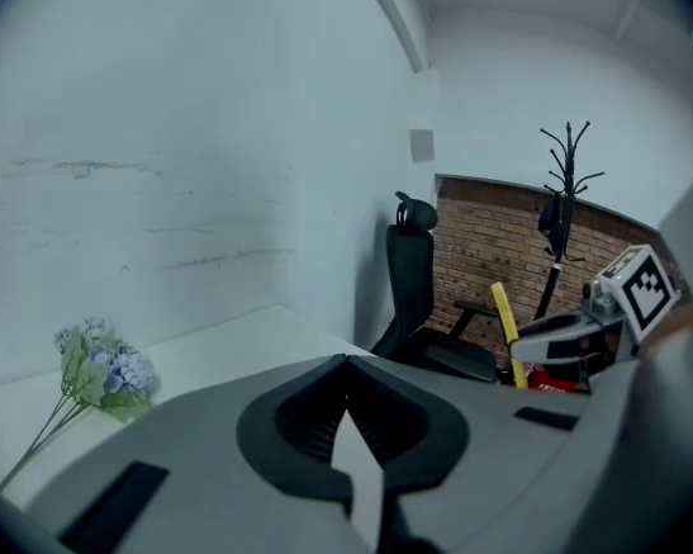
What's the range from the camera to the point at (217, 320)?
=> About 36.2 cm.
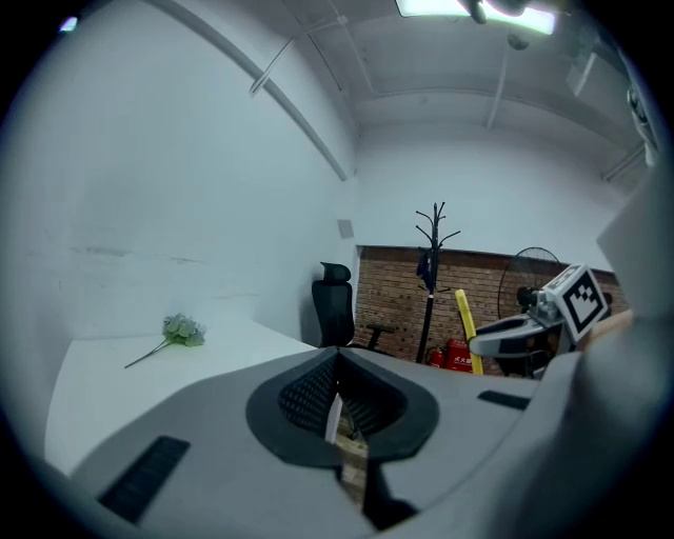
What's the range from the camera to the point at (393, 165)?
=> About 167.6 cm.
